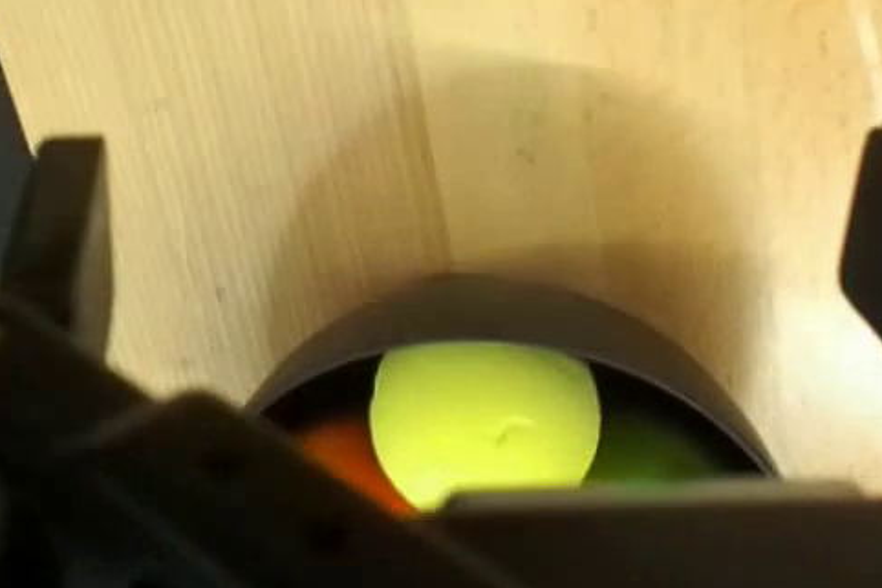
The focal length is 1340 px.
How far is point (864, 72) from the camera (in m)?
0.35
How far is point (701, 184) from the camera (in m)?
0.37
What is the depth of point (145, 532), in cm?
8.4
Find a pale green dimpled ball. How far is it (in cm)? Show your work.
Position in the image: (482, 403)
Edges: (372, 435), (597, 398)
Size in the image = √((597 − 372)² + (435 − 398)²) = 228 px
Actual size ≈ 5.9 cm
Distance = focal length × actual size ÷ size in the image = 1340 × 5.9 ÷ 228 = 34.7 cm
